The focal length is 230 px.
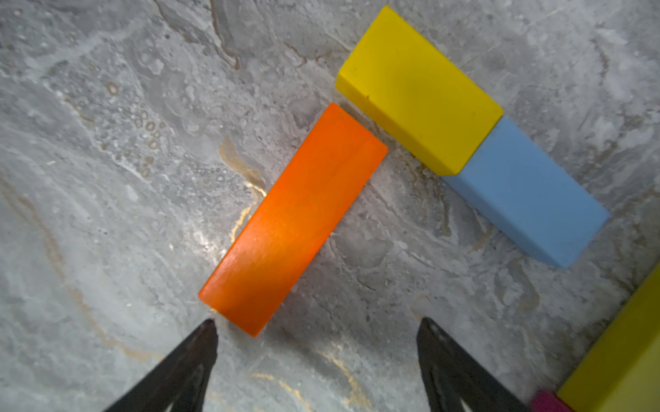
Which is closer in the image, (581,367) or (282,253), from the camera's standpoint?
(282,253)

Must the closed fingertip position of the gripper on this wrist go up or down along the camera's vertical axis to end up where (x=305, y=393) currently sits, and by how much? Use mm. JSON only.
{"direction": "down", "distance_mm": 35}

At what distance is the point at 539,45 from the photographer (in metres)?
0.107

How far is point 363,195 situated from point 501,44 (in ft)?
0.298

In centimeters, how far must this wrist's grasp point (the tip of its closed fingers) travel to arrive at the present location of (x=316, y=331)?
1.5

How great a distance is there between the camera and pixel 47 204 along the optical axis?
0.100 m

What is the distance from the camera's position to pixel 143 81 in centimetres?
9.8

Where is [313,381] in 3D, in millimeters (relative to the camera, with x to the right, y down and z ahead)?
(-3, 80, 110)

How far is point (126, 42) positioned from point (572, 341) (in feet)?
0.797

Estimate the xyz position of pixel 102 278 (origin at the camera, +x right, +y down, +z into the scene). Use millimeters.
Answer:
(-97, 32, 103)

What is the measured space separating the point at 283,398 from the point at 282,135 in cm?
11.5

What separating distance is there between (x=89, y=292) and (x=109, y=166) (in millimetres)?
54

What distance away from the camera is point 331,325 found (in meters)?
0.109

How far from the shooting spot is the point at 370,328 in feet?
0.361

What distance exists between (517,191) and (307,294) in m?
0.098

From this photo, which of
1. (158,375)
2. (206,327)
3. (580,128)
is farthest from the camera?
(580,128)

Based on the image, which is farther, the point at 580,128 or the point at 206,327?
the point at 580,128

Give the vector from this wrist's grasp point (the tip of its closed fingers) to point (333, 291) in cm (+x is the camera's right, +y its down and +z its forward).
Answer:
(0.6, -1.2, 1.3)

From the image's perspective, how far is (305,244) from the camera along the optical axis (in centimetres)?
9.2

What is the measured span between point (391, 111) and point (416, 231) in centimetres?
5.3

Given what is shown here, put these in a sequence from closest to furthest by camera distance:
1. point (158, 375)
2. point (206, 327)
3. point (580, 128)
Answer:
point (158, 375), point (206, 327), point (580, 128)

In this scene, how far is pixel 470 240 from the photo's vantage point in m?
0.110

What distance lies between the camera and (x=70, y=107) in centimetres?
9.7

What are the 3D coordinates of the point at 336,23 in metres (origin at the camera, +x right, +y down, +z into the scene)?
(0.007, -0.072, 0.101)

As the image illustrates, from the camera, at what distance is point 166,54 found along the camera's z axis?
98 millimetres

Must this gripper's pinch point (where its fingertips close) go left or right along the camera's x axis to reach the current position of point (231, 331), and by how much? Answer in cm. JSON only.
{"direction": "left", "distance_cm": 4.1}

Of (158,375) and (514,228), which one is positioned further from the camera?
(514,228)
